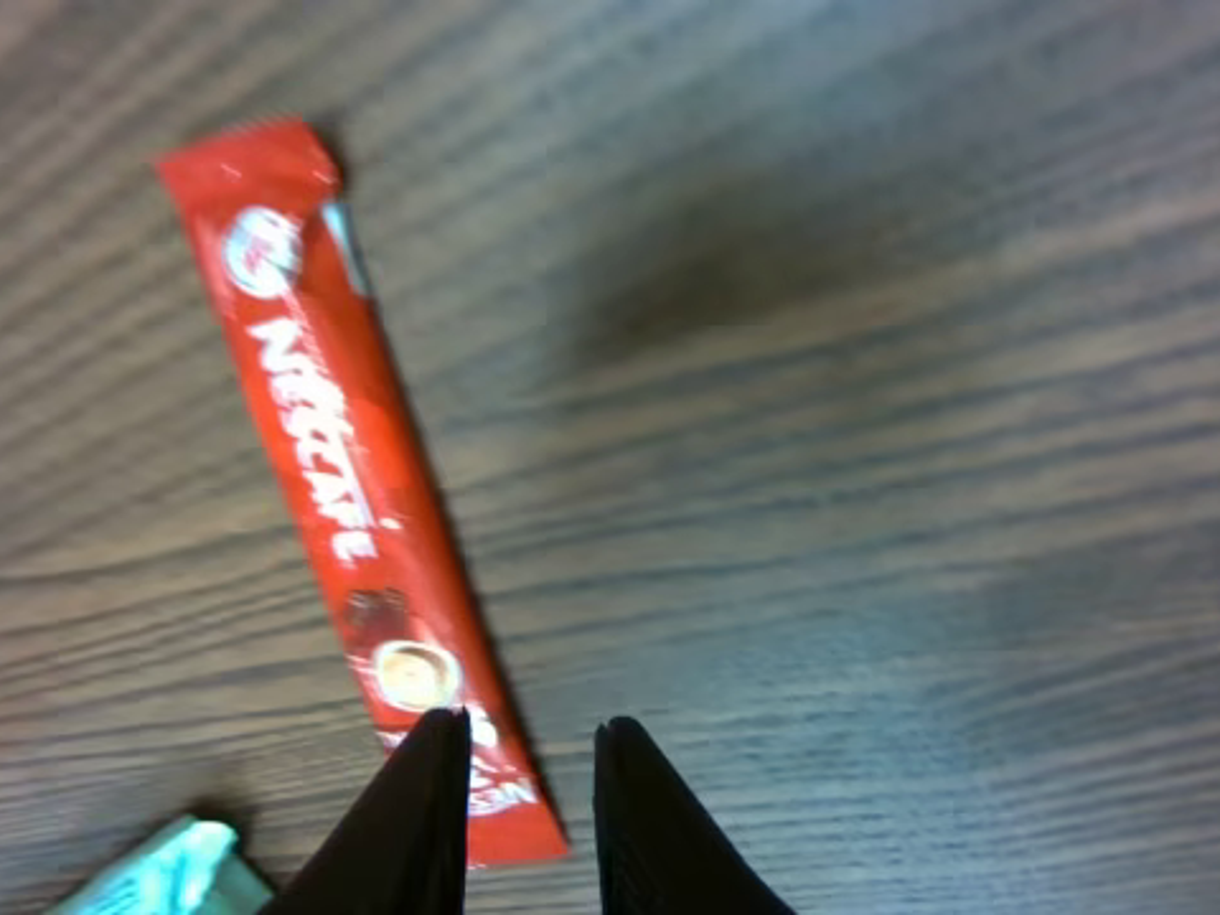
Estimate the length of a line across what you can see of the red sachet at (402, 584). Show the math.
Actual span ≈ 15.3 cm
Opposite edges: (233, 132), (506, 861)
Span in the image = √((506 - 233)² + (861 - 132)²) = 778 px
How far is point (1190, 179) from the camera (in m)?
0.117
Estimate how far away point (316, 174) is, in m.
0.142
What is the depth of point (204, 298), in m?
0.159
